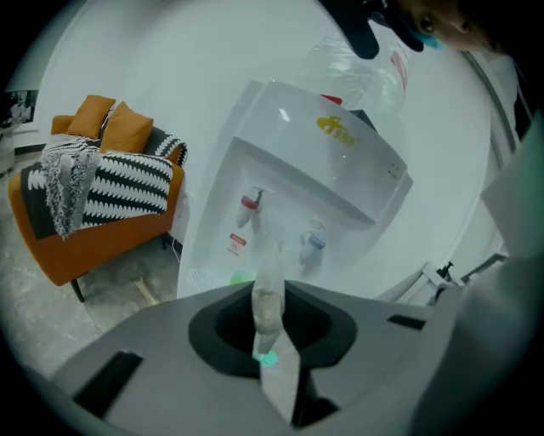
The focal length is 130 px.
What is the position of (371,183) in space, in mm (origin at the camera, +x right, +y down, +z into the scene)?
(135, -47, 146)

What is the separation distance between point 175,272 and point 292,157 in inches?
33.46

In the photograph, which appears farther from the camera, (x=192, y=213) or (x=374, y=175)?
(x=192, y=213)

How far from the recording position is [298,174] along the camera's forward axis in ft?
0.613

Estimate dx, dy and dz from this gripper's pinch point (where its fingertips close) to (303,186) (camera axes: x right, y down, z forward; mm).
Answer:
(42, -103, 83)

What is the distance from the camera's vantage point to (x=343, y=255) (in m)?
0.208

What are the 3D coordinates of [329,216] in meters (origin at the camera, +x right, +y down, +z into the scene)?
(0.094, -0.002, 0.200)

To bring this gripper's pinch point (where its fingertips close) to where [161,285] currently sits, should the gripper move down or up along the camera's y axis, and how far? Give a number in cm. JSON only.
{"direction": "down", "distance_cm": 31.4}

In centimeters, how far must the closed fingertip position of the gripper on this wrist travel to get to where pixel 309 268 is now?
14.6

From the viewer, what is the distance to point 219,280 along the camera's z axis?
0.903 ft

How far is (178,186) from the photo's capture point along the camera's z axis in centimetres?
53.5

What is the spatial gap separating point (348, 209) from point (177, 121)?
2.716 feet

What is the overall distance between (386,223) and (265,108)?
0.242m

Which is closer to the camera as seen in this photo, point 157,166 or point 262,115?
point 262,115

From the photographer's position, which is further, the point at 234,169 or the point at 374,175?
the point at 234,169

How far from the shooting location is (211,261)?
265mm

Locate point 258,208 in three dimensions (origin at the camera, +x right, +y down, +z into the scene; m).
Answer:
(-0.022, -0.017, 0.217)

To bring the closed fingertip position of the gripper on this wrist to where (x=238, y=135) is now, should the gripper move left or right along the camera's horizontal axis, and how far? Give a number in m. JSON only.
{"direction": "left", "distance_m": 0.054}

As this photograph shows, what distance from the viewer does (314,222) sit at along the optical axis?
0.683 feet

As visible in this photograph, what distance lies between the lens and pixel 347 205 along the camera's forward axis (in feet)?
0.590

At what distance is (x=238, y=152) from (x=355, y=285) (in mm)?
447

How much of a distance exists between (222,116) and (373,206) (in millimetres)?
619

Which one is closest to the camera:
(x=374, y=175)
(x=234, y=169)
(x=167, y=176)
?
(x=374, y=175)

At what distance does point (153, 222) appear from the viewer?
48.2cm

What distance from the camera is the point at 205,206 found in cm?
20.0

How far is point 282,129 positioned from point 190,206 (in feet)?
1.995

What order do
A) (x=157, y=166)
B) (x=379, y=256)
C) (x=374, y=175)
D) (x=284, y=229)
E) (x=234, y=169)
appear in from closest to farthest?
(x=374, y=175) < (x=234, y=169) < (x=284, y=229) < (x=379, y=256) < (x=157, y=166)
